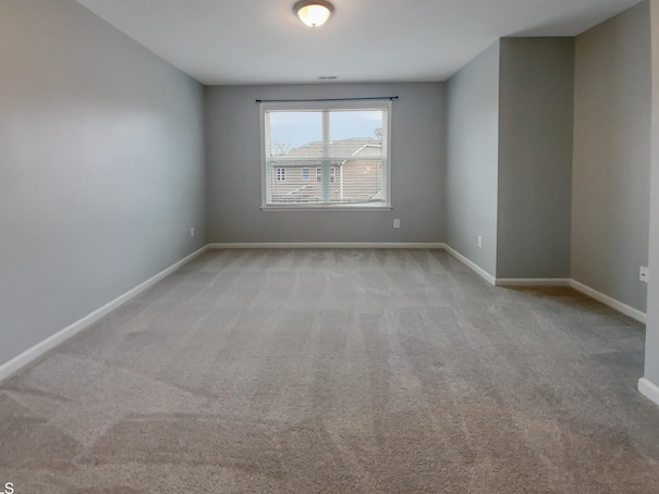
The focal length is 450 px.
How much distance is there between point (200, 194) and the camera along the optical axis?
6140 mm

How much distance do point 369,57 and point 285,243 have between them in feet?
9.21

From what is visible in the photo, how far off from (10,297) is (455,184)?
4889 mm

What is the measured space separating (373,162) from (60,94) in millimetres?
4279

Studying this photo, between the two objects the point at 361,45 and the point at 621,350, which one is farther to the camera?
the point at 361,45

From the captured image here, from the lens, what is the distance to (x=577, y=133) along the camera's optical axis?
13.4 feet

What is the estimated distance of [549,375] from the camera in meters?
2.36

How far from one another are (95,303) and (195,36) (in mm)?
2460

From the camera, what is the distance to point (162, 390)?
7.24 ft

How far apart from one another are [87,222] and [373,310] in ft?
7.33

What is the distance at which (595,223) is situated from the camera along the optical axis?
388cm

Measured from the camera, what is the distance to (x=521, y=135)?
13.8 feet

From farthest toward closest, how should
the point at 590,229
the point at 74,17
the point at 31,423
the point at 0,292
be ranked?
the point at 590,229, the point at 74,17, the point at 0,292, the point at 31,423

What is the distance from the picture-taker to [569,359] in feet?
8.43

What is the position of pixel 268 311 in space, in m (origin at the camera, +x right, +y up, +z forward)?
(-0.48, -0.51, 3.52)

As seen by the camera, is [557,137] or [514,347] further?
[557,137]

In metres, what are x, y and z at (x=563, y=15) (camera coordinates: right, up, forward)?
(1.84, 1.82, 3.58)

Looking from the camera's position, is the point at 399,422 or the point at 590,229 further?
the point at 590,229

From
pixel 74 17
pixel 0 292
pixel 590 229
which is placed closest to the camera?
pixel 0 292

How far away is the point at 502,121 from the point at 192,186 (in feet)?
12.3

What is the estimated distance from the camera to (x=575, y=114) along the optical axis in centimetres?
411

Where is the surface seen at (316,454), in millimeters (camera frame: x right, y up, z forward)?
(-50, -783, 1682)

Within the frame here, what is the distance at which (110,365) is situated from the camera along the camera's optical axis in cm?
252
